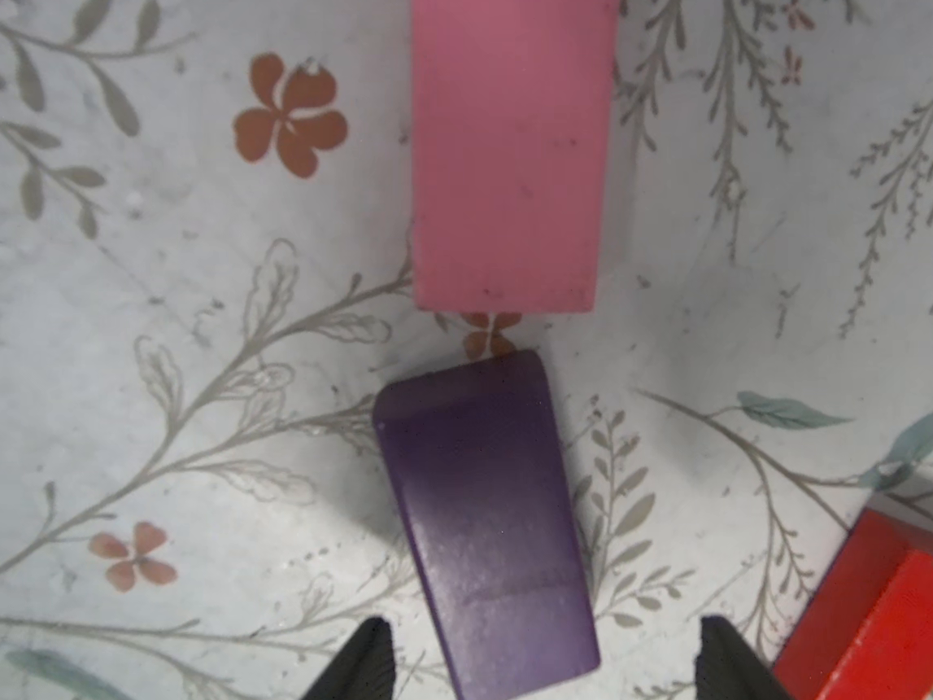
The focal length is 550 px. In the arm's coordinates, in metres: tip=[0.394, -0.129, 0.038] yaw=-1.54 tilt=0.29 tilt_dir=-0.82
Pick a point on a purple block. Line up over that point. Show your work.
Purple block: pixel (486, 522)
Going straight down, the gripper lands at: (534, 621)
Offset right in the picture ≈ -0.007 m
Offset up in the picture ≈ 0.020 m
Picture right, in the arm's axes = (cos(yaw), sin(yaw)) = (cos(-1.54), sin(-1.54)) = (0.031, -1.000)
Picture up, in the arm's axes = (-sin(yaw), cos(yaw)) = (1.000, 0.031)
Move = offset right × picture right + offset up × picture up = -0.007 × (0.031, -1.000) + 0.020 × (1.000, 0.031) = (0.020, 0.008) m
Goal = tip + move = (0.394, -0.129) + (0.020, 0.008) = (0.414, -0.121) m
Distance to move = √(0.020² + 0.008²) = 0.022 m
Lined up to begin with (within 0.02 m)? 0.022 ≥ 0.02, so no
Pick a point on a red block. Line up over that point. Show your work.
Red block: pixel (884, 633)
Going straight down, the gripper lands at: (534, 621)
Offset right in the picture ≈ 0.078 m
Offset up in the picture ≈ -0.018 m
Picture right, in the arm's axes = (cos(yaw), sin(yaw)) = (cos(-1.54), sin(-1.54)) = (0.031, -1.000)
Picture up, in the arm's axes = (-sin(yaw), cos(yaw)) = (1.000, 0.031)
Move = offset right × picture right + offset up × picture up = 0.078 × (0.031, -1.000) + (-0.018) × (1.000, 0.031) = (-0.016, -0.079) m
Goal = tip + move = (0.394, -0.129) + (-0.016, -0.079) = (0.378, -0.208) m
Distance to move = √((-0.016)² + (-0.079)²) = 0.081 m
Lined up to begin with (within 0.02 m)? 0.081 ≥ 0.02, so no
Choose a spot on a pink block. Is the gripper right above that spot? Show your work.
Pink block: pixel (512, 83)
Going straight down, the gripper lands at: (534, 621)
Offset right in the picture ≈ -0.002 m
Offset up in the picture ≈ 0.085 m
Picture right, in the arm's axes = (cos(yaw), sin(yaw)) = (cos(-1.54), sin(-1.54)) = (0.031, -1.000)
Picture up, in the arm's axes = (-sin(yaw), cos(yaw)) = (1.000, 0.031)
Move = offset right × picture right + offset up × picture up = -0.002 × (0.031, -1.000) + 0.085 × (1.000, 0.031) = (0.085, 0.005) m
Goal = tip + move = (0.394, -0.129) + (0.085, 0.005) = (0.479, -0.124) m
Distance to move = √(0.085² + 0.005²) = 0.085 m
Lined up (within 0.02 m)? 0.085 ≥ 0.02, so no
